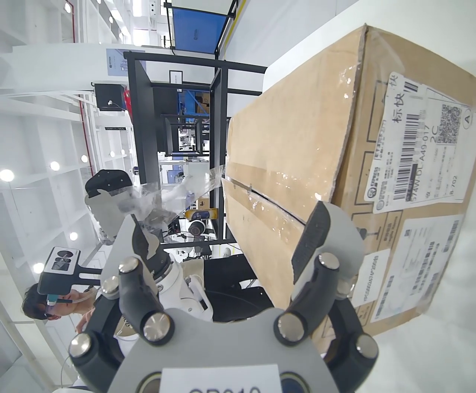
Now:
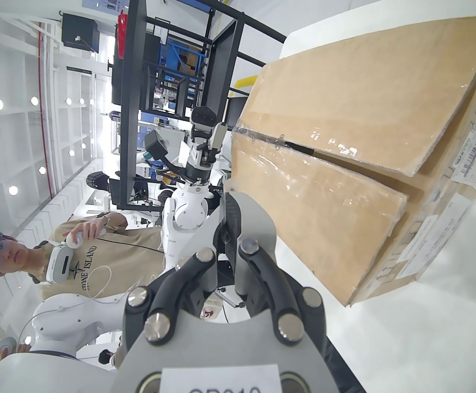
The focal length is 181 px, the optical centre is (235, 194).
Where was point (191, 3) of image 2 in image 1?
[197, 49]
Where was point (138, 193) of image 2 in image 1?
[171, 228]
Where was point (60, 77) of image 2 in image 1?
[103, 135]
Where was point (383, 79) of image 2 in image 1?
[292, 132]
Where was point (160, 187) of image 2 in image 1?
[189, 220]
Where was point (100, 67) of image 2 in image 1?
hidden
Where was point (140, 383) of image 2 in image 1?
on the gripper
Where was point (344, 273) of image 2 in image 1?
hidden
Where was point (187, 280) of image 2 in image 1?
on the gripper
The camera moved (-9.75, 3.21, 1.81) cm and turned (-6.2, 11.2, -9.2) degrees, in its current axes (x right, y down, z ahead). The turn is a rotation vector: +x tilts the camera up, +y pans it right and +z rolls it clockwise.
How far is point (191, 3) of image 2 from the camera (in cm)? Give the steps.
Same point in image 1: (197, 49)
Lens distortion: too large to triangulate
Estimated depth ≈ 318.5 cm
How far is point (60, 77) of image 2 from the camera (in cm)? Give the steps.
Same point in image 1: (103, 135)
Lens distortion: too large to triangulate
Estimated depth ≈ 374.2 cm
